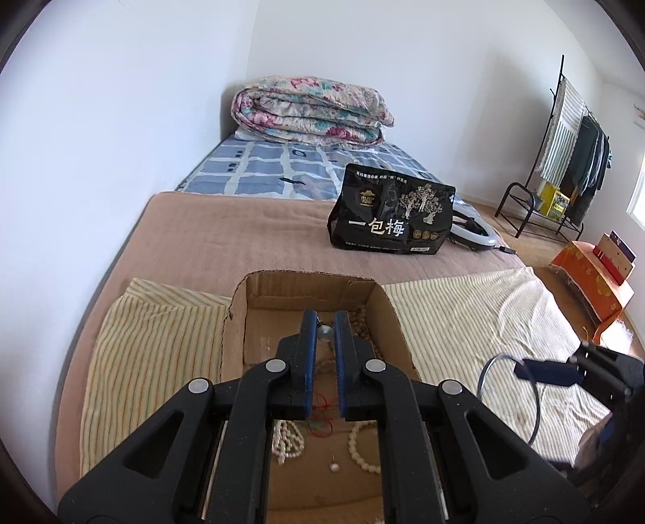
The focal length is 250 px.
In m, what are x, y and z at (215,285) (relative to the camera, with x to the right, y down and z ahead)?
(-0.151, 0.044, 0.321)

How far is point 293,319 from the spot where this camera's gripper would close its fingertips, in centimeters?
17.9

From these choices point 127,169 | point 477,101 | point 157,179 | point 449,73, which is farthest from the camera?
point 477,101

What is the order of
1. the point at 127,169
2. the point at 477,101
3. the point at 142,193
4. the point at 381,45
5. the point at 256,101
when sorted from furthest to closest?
the point at 477,101 > the point at 381,45 > the point at 256,101 > the point at 142,193 > the point at 127,169

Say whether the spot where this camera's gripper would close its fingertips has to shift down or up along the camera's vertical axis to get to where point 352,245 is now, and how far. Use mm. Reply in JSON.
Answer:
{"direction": "up", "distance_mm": 51}

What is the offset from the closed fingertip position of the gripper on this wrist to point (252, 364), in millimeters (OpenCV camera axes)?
(-75, 82, 108)

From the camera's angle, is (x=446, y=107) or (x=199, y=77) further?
(x=446, y=107)

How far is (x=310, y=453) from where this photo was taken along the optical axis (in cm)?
17.6

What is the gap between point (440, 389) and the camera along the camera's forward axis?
0.063 m

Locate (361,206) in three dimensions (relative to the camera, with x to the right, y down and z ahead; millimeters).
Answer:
(65, -81, 413)

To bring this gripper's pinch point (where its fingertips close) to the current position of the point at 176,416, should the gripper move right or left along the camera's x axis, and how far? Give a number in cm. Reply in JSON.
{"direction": "left", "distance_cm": 4.3}

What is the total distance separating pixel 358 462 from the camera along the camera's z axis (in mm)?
171

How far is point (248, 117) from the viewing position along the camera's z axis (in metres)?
0.905

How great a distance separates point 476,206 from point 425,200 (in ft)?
6.110

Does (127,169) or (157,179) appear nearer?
(127,169)

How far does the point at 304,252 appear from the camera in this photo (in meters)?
0.421

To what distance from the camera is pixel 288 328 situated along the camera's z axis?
28.7 centimetres

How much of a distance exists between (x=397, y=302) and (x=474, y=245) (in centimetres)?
32.3

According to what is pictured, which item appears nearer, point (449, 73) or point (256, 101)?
point (256, 101)

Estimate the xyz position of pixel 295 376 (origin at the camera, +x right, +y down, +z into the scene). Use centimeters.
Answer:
(-1.0, 4.2, 7.7)

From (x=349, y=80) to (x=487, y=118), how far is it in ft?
3.786

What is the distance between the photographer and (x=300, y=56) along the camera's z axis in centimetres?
112.6

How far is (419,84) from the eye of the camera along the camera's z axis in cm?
128.5

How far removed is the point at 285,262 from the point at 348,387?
1.084 ft

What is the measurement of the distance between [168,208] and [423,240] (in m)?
0.513

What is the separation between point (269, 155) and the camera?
851 mm

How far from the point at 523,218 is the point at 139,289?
9.157 feet
